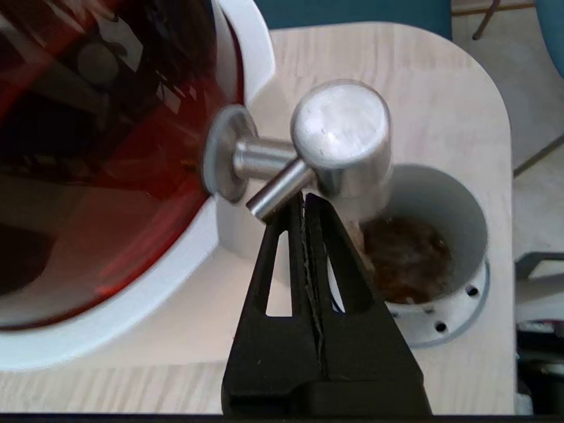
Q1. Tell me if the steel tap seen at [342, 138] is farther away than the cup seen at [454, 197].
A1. No.

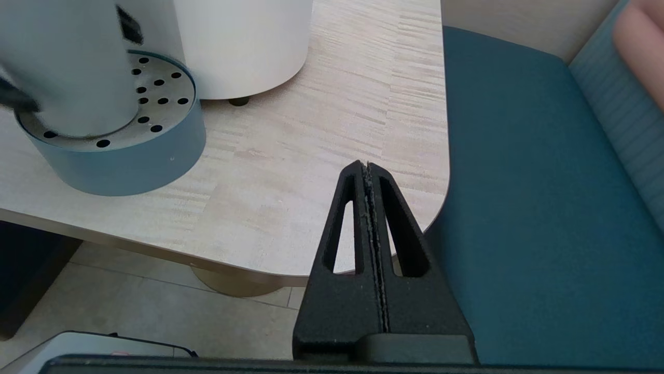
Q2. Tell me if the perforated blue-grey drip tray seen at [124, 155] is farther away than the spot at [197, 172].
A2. No.

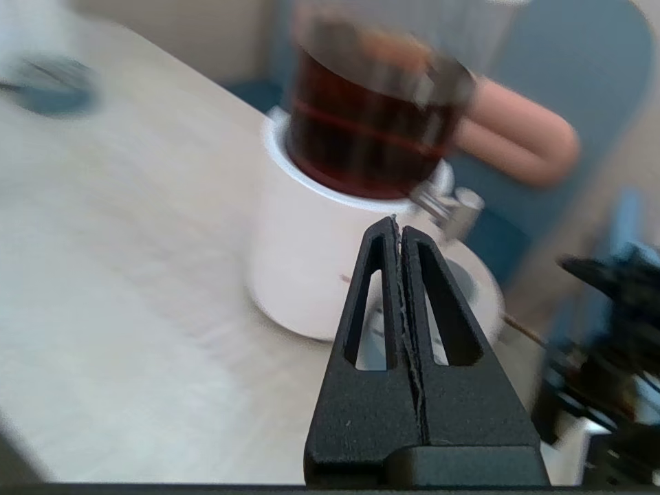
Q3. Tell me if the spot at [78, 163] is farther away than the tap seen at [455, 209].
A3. Yes.

